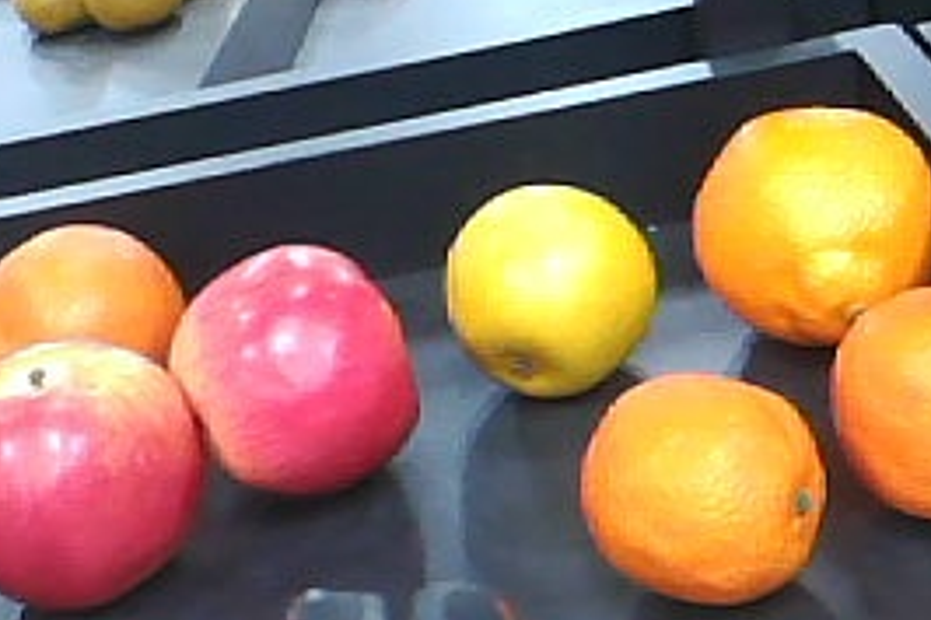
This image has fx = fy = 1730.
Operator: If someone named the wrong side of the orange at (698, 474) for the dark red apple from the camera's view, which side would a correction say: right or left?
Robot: left
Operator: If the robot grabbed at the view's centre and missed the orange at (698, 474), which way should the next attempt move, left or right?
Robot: right
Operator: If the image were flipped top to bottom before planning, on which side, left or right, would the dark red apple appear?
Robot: left
